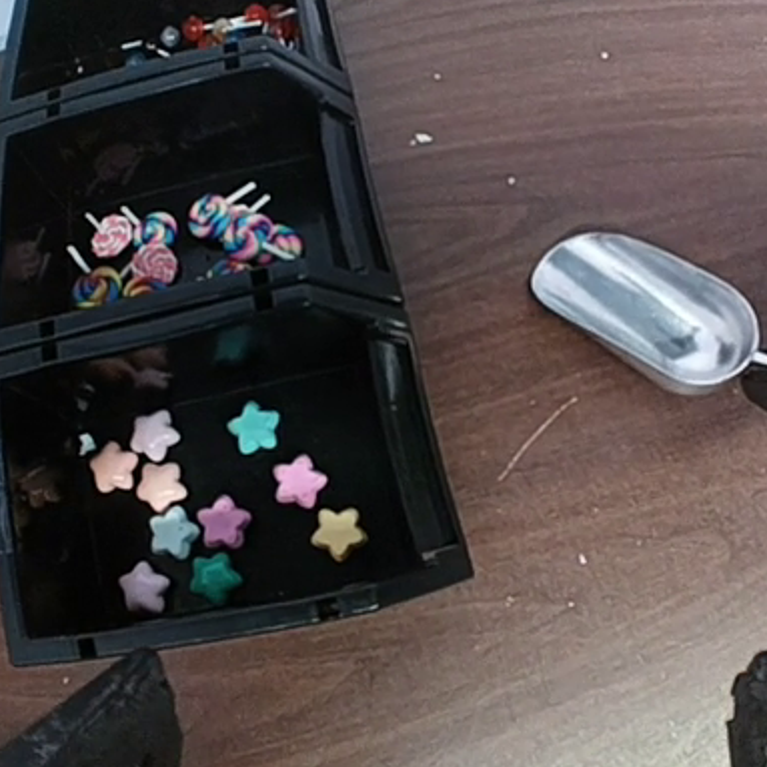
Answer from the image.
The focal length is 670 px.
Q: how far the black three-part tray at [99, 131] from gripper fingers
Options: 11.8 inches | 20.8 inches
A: 11.8 inches
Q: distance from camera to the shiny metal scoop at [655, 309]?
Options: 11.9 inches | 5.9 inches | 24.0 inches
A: 11.9 inches
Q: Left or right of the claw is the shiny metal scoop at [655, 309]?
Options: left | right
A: right
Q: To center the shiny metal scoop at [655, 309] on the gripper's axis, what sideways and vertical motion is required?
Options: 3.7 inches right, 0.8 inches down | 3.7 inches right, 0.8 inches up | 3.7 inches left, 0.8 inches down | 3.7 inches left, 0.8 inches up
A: 3.7 inches right, 0.8 inches down
